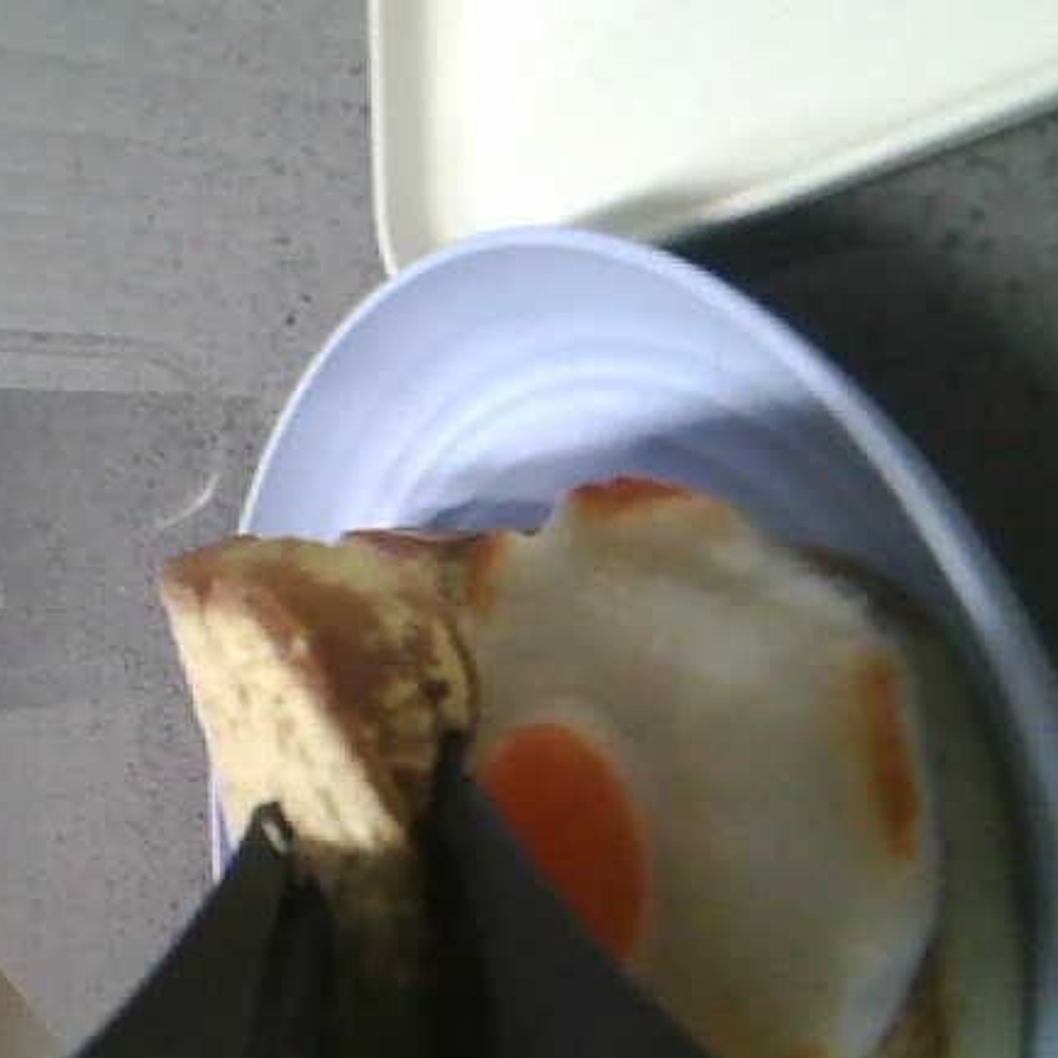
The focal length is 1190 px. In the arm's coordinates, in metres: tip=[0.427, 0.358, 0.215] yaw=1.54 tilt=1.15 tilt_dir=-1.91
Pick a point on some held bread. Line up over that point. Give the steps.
Held bread: at (313, 700)
Spot straight below the gripper: (863, 793)
Gap right in the image ~ 0.016 m (measured parallel to the ground, though from here the point appears left of the landing spot)
Gap up in the image ~ 0.023 m
Image right, in the arm's axes = (cos(yaw), sin(yaw)) = (cos(1.54), sin(1.54)) = (0.031, 1.000)
Image up, in the arm's axes = (-sin(yaw), cos(yaw)) = (-1.000, 0.031)
Move = gap right * image right + gap up * image up = 0.016 * (0.031, 1.000) + 0.023 * (-1.000, 0.031) = (-0.023, 0.017) m
Target = tip + move = (0.427, 0.358) + (-0.023, 0.017) = (0.404, 0.375) m
Length of the move = sqrt((-0.023)**2 + 0.017**2) = 0.029 m
Lined up to begin with (within 0.02 m)? 0.029 >= 0.02, so no
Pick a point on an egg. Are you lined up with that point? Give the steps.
Egg: at (702, 807)
Spot straight below the gripper: (863, 793)
Gap right in the image ~ 0.016 m (measured parallel to the ground, though from here the point appears left of the landing spot)
Gap up in the image ~ 0.007 m
Image right, in the arm's axes = (cos(yaw), sin(yaw)) = (cos(1.54), sin(1.54)) = (0.031, 1.000)
Image up, in the arm's axes = (-sin(yaw), cos(yaw)) = (-1.000, 0.031)
Move = gap right * image right + gap up * image up = 0.016 * (0.031, 1.000) + 0.007 * (-1.000, 0.031) = (-0.007, 0.016) m
Target = tip + move = (0.427, 0.358) + (-0.007, 0.016) = (0.420, 0.374) m
Length of the move = sqrt((-0.007)**2 + 0.016**2) = 0.017 m
Lined up (within 0.02 m)? 0.017 < 0.02, so yes
